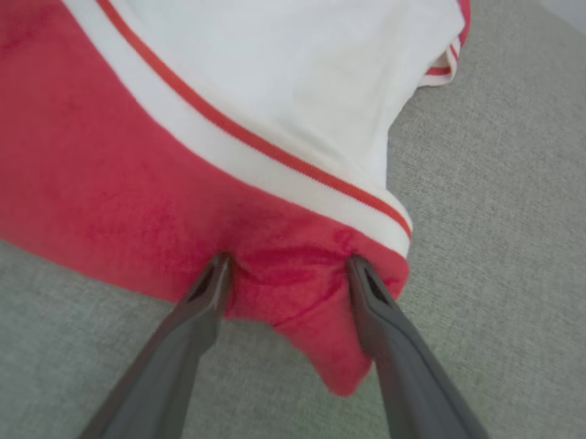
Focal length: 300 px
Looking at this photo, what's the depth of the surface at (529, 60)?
Somewhere near 0.173m.
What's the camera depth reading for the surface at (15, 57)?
Estimated at 0.104m.
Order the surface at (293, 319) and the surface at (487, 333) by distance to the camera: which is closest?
Pretty sure it's the surface at (293, 319).
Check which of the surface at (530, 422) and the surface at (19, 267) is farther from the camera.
The surface at (530, 422), by depth.
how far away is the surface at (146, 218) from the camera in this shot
Estimated at 0.101m.
